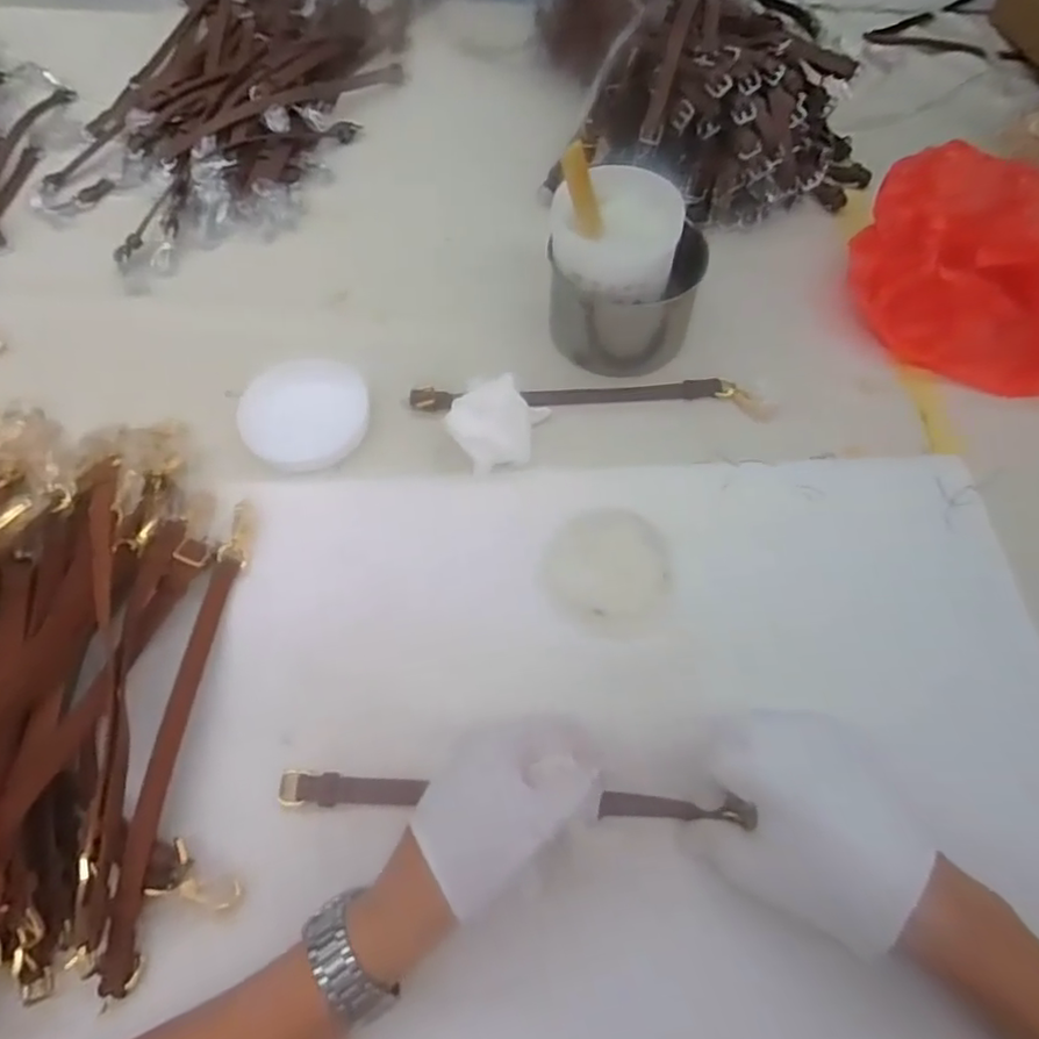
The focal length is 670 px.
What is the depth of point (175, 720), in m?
0.449
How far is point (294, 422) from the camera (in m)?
0.583
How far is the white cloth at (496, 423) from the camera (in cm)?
57.8
